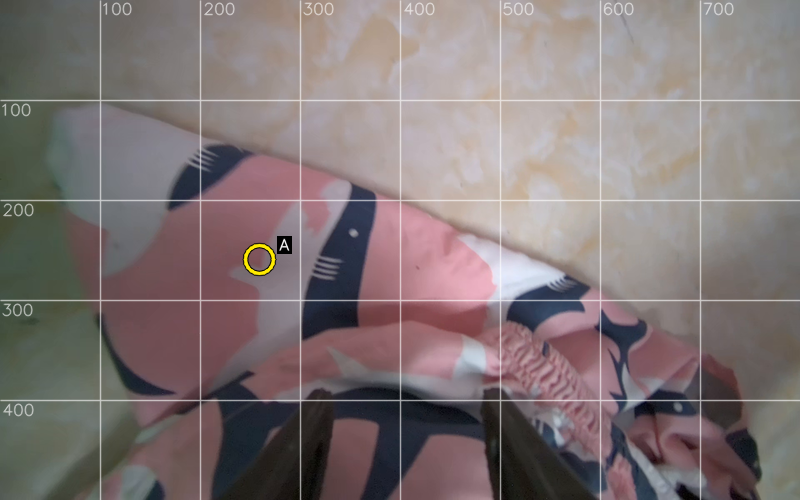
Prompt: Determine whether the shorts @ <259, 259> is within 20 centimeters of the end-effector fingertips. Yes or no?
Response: Yes.

